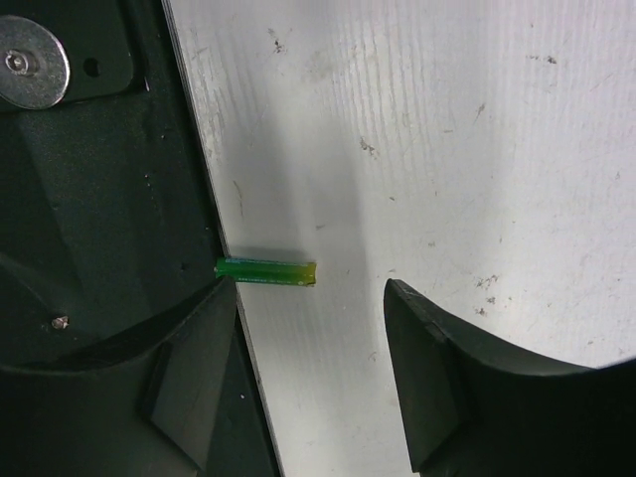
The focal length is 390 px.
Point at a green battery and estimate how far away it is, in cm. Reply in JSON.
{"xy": [245, 270], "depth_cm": 17.2}
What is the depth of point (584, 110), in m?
0.16
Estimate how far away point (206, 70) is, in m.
0.15
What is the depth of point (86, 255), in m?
0.17
